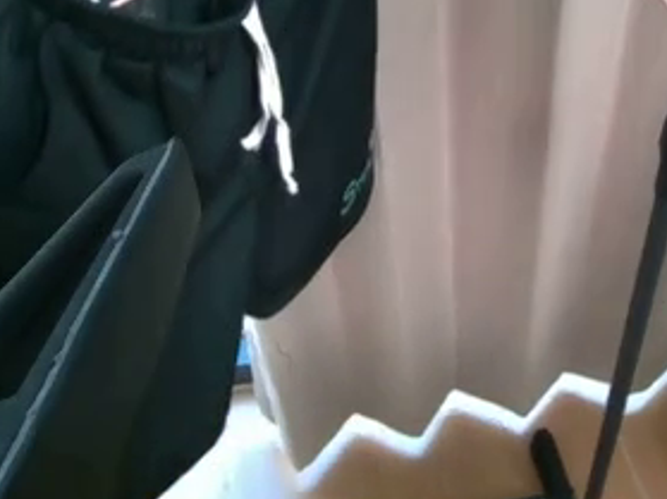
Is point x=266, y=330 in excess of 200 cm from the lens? No
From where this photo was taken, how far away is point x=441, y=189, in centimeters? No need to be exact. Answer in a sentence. Point x=441, y=189 lies at roughly 105 cm from the camera.
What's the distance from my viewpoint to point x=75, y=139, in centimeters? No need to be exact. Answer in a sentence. The scene depth at point x=75, y=139 is 47 cm.
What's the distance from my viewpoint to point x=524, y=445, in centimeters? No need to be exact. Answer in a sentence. Relative to the camera, point x=524, y=445 sits at a depth of 135 cm.
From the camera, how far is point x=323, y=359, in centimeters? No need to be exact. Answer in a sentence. In camera coordinates, point x=323, y=359 has a depth of 122 cm.
